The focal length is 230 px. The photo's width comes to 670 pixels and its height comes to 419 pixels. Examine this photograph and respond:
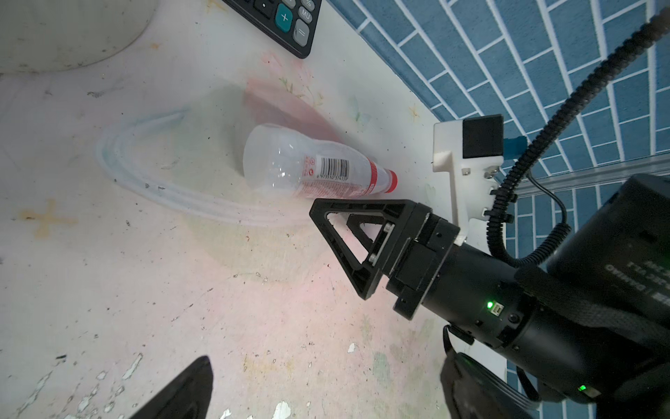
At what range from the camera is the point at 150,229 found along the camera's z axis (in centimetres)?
18.0

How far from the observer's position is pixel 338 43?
31.8 centimetres

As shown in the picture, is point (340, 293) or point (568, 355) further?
point (340, 293)

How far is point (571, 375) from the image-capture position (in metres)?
0.135

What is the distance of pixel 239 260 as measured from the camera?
217 mm

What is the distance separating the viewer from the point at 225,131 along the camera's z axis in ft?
0.720

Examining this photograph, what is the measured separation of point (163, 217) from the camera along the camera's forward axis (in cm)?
18.6

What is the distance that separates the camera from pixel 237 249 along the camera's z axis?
217 mm

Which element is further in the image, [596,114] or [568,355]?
[596,114]

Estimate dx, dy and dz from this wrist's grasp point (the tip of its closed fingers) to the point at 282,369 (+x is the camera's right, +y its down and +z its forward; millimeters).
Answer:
(-42, 80, 140)

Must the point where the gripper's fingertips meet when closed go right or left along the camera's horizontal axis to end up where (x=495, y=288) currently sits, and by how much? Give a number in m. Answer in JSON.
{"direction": "right", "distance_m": 0.111}

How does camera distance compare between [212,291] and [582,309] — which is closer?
[582,309]

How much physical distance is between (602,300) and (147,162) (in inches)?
11.58

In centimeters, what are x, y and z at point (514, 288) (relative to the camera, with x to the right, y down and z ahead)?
(12.1, 3.6, 15.0)

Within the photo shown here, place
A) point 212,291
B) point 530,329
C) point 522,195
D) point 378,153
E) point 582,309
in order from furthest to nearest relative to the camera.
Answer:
point 522,195 > point 378,153 > point 212,291 > point 530,329 > point 582,309

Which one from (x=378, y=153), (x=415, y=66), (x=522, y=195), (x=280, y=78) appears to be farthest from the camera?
(x=522, y=195)

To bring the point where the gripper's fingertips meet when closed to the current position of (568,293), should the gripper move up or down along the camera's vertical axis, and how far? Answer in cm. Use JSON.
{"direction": "up", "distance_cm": 1.9}

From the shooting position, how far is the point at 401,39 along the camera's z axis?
1.241 feet

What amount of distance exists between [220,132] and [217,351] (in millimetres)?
181

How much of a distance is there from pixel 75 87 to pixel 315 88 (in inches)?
8.45

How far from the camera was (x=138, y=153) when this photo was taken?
7.06 inches

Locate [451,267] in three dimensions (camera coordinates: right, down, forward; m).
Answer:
(0.087, 0.025, 0.162)

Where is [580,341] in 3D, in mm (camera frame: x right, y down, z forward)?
(146, 60, 134)

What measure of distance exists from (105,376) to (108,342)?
0.021 meters

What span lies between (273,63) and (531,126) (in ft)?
1.774

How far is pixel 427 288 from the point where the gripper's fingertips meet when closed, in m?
0.086

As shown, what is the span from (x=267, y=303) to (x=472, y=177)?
204mm
